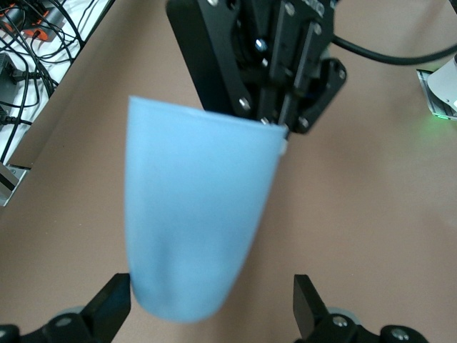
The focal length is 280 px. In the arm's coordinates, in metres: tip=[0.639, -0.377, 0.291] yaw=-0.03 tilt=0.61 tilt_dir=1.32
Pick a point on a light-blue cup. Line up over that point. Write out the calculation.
Light-blue cup: pixel (201, 167)
Going straight down, the gripper lands at: (213, 279)
Error right in the image ≈ -0.012 m
Error up in the image ≈ 0.036 m
Image right, in the arm's axes = (cos(yaw), sin(yaw)) = (cos(-0.03), sin(-0.03)) = (1.000, -0.030)
Image up, in the arm's axes = (-sin(yaw), cos(yaw)) = (0.030, 1.000)
Move = error right × image right + error up × image up = -0.012 × (1.000, -0.030) + 0.036 × (0.030, 1.000) = (-0.011, 0.036) m
New position = tip + move = (0.639, -0.377) + (-0.011, 0.036) = (0.628, -0.341) m
Distance to move = √((-0.011)² + 0.036²) = 0.038 m
Lined up to begin with (within 0.02 m)? 0.038 ≥ 0.02, so no
